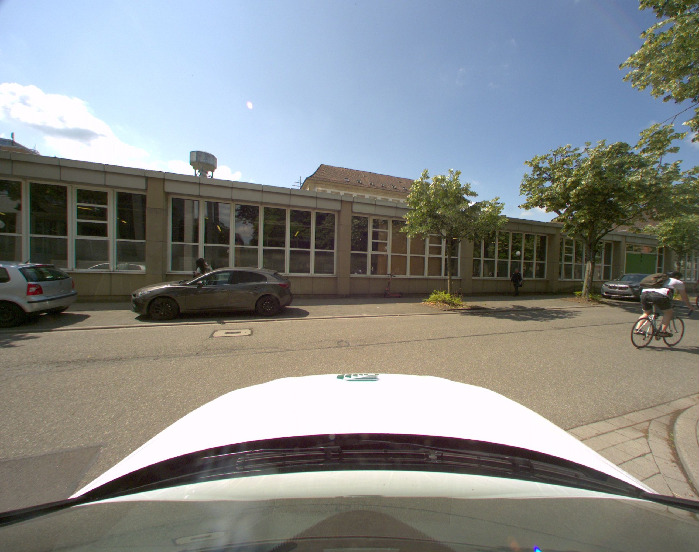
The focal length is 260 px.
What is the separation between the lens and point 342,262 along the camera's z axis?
12.6 metres

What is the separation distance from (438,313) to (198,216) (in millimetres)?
10360

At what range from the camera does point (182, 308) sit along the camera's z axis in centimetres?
718

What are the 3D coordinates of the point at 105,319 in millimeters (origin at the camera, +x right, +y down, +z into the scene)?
(-6745, 1197, 7092)

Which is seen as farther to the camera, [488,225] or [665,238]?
[665,238]

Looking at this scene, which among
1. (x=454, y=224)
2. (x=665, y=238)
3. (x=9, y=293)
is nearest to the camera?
(x=9, y=293)

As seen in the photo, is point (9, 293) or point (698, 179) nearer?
point (9, 293)

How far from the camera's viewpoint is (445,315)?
32.1 ft

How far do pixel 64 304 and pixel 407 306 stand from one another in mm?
10474

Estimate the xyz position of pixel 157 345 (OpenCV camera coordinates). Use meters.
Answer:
(-3.78, 1.34, 5.01)

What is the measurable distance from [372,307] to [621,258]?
22681 mm

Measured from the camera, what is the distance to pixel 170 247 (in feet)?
34.7

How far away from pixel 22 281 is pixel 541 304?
60.6 feet

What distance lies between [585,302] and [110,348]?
61.9 feet

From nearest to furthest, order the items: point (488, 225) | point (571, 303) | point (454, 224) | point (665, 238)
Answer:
1. point (454, 224)
2. point (488, 225)
3. point (571, 303)
4. point (665, 238)

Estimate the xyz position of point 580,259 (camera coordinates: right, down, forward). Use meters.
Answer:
(16.76, -1.07, 19.41)

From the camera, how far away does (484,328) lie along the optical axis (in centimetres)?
724

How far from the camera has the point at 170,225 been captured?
34.6 ft

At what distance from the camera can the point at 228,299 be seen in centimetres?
758

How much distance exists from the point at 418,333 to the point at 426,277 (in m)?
8.73

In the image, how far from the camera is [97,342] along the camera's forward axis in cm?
515

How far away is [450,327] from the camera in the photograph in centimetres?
715

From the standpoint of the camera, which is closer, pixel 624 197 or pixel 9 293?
pixel 9 293
